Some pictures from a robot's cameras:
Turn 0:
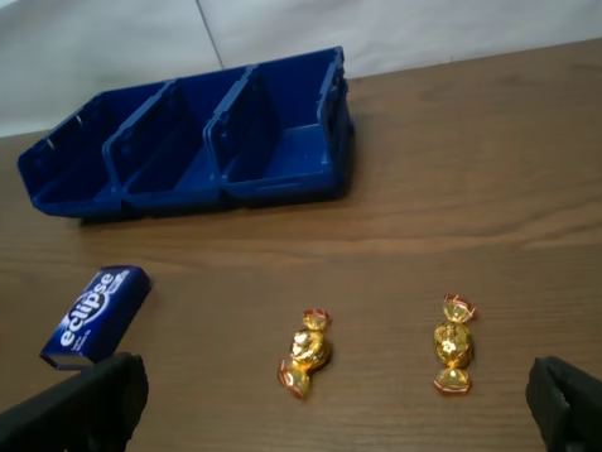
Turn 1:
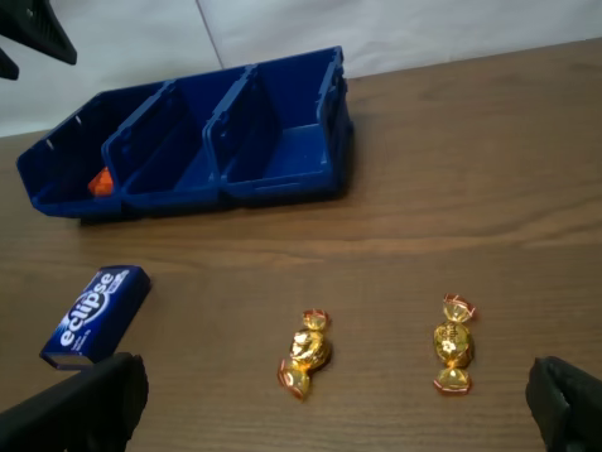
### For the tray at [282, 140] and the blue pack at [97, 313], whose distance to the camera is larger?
the tray

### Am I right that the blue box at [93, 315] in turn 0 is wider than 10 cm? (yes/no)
no

